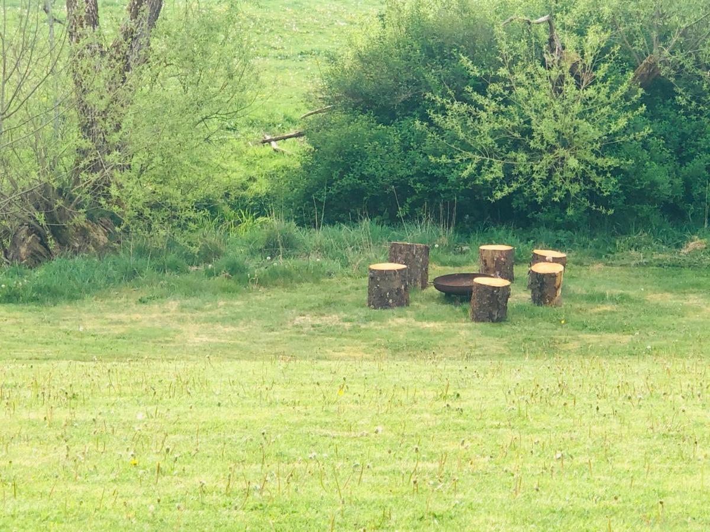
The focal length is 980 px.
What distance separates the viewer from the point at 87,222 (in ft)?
61.0

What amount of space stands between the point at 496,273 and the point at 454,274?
96 centimetres

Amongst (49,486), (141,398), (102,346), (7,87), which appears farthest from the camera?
(7,87)

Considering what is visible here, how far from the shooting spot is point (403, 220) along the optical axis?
2086 centimetres

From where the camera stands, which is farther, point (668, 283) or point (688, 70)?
point (688, 70)

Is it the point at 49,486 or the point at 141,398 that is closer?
the point at 49,486

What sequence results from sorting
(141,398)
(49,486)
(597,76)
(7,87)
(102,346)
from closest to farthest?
(49,486), (141,398), (102,346), (7,87), (597,76)

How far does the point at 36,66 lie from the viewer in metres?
16.2

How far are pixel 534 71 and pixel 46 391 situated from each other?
44.2 ft

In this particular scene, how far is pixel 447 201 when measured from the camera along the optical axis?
70.1 ft

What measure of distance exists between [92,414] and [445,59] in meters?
15.6

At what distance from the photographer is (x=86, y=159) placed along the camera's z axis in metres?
17.2

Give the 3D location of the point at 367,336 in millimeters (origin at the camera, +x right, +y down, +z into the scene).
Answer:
(170, 984, 13789)

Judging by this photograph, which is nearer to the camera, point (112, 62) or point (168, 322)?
point (168, 322)

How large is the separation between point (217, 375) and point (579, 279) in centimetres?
906

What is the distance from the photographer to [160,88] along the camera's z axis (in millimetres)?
18984

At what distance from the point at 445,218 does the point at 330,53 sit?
5.87m

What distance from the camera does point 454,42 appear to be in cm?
2197

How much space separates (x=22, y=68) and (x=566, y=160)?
1016 centimetres

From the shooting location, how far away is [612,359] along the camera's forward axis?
38.9 ft

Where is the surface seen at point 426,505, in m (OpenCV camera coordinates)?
(0.42, 1.40, 5.76)

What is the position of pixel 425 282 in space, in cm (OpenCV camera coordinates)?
(120, 29, 1667)

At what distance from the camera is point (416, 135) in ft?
70.2
